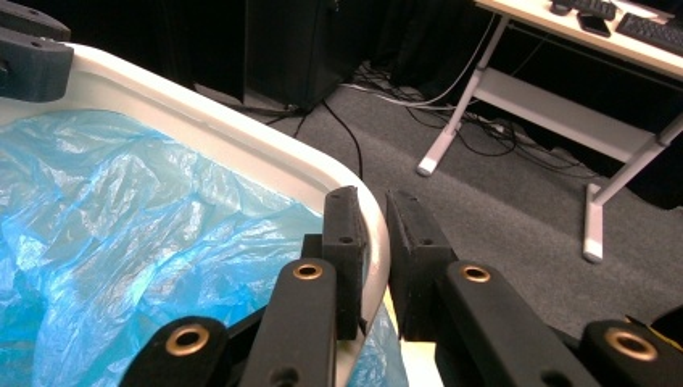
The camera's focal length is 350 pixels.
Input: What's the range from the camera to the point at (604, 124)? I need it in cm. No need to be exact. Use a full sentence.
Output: Along the camera's viewing axis, the point at (604, 124) is 145 cm out.
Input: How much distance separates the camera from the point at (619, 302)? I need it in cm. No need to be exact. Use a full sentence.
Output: The range from the camera to the point at (619, 302) is 128 cm.
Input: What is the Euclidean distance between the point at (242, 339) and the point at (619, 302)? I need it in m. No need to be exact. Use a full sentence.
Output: The point at (242, 339) and the point at (619, 302) sit about 1.65 m from each other.
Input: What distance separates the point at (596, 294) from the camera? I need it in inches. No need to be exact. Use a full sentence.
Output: The depth of the point at (596, 294) is 50 in.
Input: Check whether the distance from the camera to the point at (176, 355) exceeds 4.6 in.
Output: No
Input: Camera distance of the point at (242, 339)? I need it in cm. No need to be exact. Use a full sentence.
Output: The depth of the point at (242, 339) is 6 cm.
